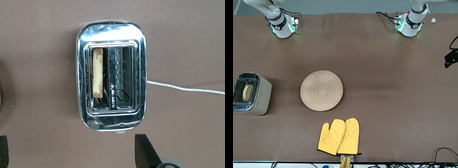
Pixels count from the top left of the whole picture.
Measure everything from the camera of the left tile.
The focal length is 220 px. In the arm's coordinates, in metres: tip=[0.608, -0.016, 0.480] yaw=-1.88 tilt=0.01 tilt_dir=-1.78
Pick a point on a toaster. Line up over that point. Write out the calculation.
Toaster: at (111, 75)
Where the gripper would land: (78, 71)
Error right in the image ≈ 0.072 m
Error up in the image ≈ -0.012 m
Image right, in the arm's axes = (cos(yaw), sin(yaw)) = (cos(-1.88), sin(-1.88)) = (-0.304, -0.953)
Image up, in the arm's axes = (-sin(yaw), cos(yaw)) = (0.953, -0.304)
Move = error right × image right + error up × image up = 0.072 × (-0.304, -0.953) + (-0.012) × (0.953, -0.304) = (-0.033, -0.065) m
Target = tip + move = (0.608, -0.016) + (-0.033, -0.065) = (0.575, -0.081) m
Length of the move = √((-0.033)² + (-0.065)²) = 0.073 m
Lined up before moving (within 0.02 m)? 0.073 ≥ 0.02, so no
